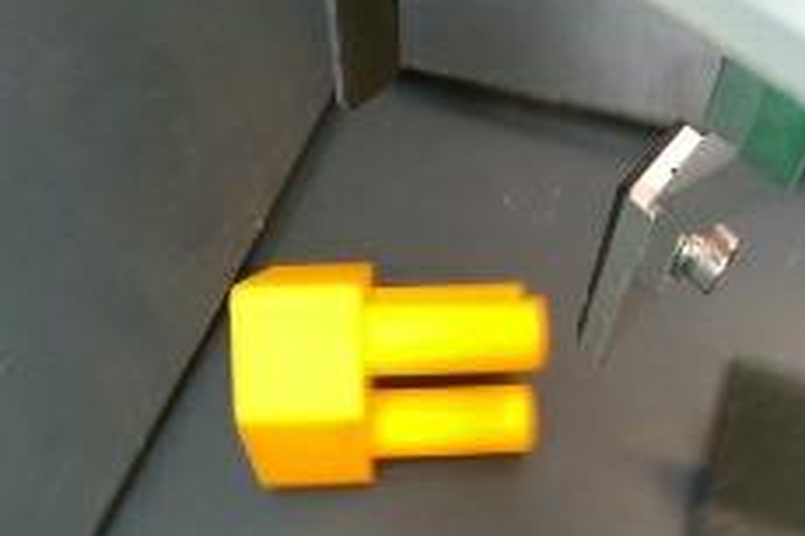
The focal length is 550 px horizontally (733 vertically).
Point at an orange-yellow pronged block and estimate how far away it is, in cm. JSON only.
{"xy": [313, 345], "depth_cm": 17.2}
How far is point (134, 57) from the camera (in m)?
0.234
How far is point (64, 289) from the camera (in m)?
0.204
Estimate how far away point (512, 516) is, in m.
0.203
